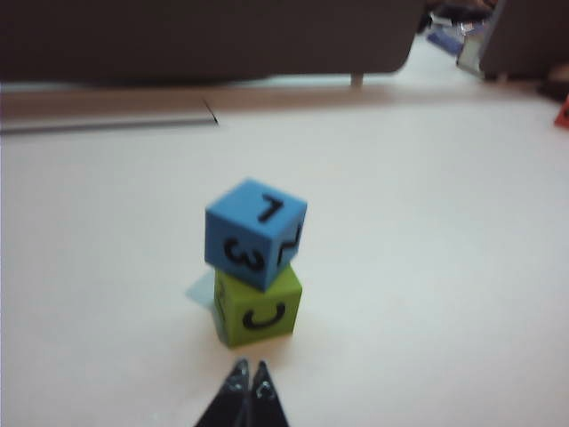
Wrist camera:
Q1. What's the straight-line gap from fingertip to the blue cube, in inches? Answer in JSON.
A1. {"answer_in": 6.3}

